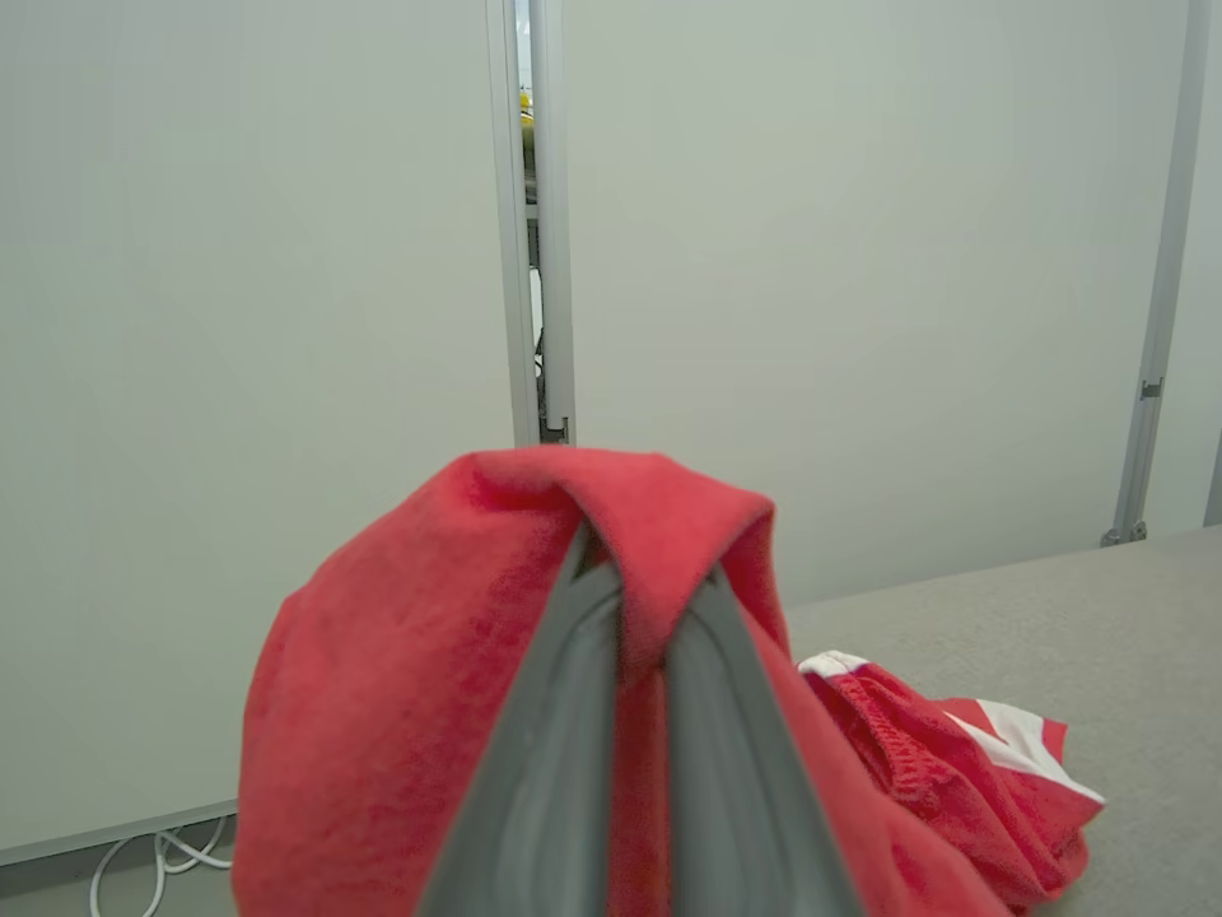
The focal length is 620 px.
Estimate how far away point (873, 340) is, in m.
0.888
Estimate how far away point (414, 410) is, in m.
0.704
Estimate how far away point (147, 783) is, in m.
0.686
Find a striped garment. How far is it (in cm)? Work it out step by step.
Position in the image: (957, 777)
Opposite edges: (875, 664), (1086, 863)
Apparent size = √((1086 - 875)² + (863 - 664)²) = 290 px
Real size ≈ 12.9 cm
Distance from the camera = focal length × real size / apparent size = 620 × 12.9 / 290 = 27.6 cm
